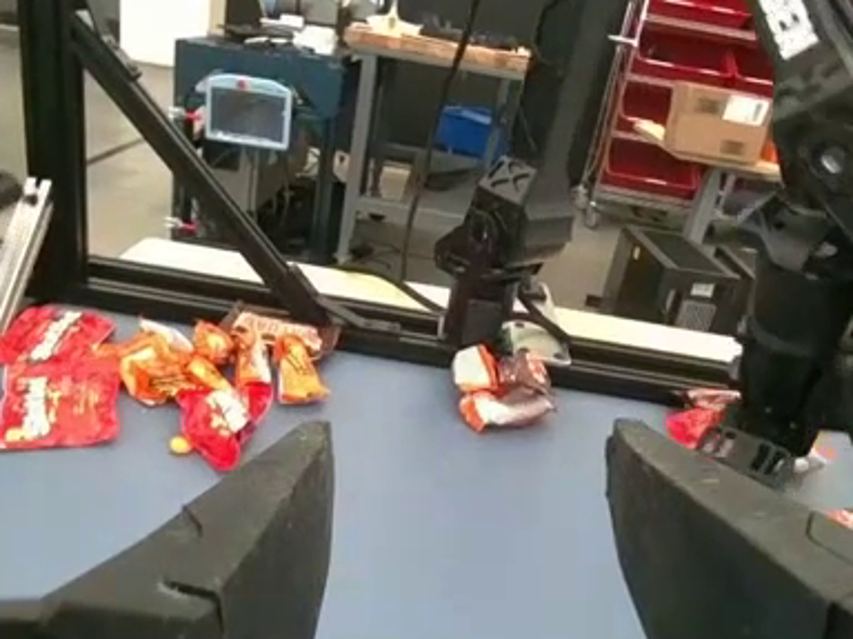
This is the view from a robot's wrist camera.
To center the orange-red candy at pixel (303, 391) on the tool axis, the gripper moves 8.5 centimetres left and 17.0 centimetres down.
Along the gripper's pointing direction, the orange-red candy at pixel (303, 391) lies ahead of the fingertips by 37.3 centimetres.
